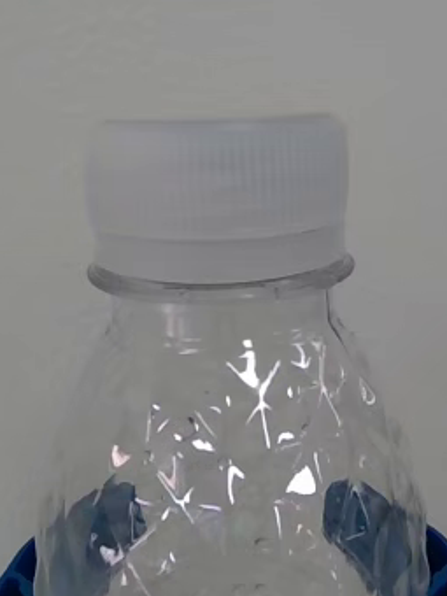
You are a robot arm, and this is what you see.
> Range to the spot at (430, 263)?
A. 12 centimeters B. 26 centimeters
B
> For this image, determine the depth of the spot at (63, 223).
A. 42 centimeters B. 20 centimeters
B
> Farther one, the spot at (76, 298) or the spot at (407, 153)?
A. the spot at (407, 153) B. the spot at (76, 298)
A
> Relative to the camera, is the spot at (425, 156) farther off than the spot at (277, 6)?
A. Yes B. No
A
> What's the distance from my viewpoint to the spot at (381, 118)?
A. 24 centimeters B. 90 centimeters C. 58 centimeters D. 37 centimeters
A
